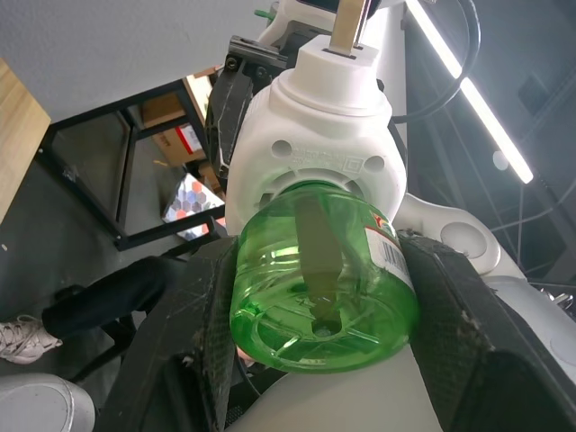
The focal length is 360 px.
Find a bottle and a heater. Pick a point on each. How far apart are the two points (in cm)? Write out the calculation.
Bottle: pixel (325, 288), depth ≈ 7.1 cm
Heater: pixel (315, 117), depth ≈ 8.9 cm
Difference across the image ≈ 3.9 cm
Depth difference = 8.9 - 7.1 = 1.8 cm
Distance = √(difference across the image² + depth difference²) = √(3.9² + 1.8²) = 4.3 cm
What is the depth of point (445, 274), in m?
0.070
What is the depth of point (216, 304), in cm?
6.9
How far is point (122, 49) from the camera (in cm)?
72.7
